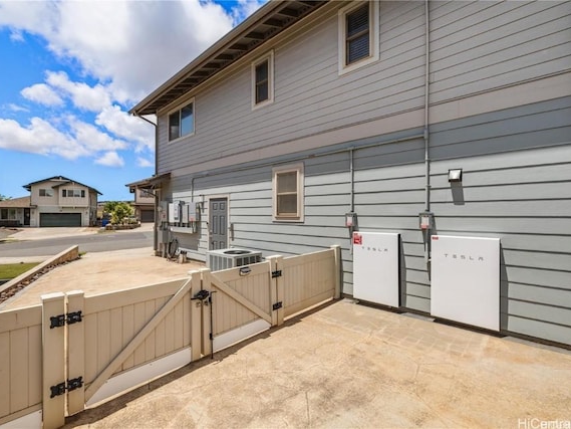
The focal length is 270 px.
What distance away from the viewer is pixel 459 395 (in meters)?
2.45

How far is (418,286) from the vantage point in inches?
173

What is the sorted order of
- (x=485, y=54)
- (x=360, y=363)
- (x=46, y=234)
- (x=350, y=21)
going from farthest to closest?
(x=46, y=234), (x=350, y=21), (x=485, y=54), (x=360, y=363)

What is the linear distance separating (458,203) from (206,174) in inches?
275

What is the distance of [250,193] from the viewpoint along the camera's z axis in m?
7.29

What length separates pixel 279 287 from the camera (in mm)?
4085

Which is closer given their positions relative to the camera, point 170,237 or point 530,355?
point 530,355

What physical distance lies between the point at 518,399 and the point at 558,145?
292cm

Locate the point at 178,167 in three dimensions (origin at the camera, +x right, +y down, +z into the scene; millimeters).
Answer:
(-4021, -1759, 9882)

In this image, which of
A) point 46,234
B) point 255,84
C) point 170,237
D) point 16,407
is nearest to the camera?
point 16,407

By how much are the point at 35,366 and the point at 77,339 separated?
28 cm

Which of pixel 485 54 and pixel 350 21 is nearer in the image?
pixel 485 54

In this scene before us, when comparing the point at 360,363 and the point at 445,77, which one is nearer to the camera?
the point at 360,363

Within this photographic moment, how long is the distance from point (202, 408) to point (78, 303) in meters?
1.34

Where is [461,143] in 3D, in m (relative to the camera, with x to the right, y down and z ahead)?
(2.59, -1.05, 4.03)

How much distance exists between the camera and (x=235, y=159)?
7.66m

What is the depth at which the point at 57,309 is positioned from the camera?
6.74ft

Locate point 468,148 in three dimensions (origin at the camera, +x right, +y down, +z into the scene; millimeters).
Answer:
(2651, -965, 3971)

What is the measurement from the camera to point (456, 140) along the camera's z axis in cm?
408

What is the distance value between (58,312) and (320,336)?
292cm

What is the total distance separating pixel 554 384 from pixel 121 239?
22273 mm

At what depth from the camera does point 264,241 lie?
22.9ft

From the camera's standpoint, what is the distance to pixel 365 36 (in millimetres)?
5072
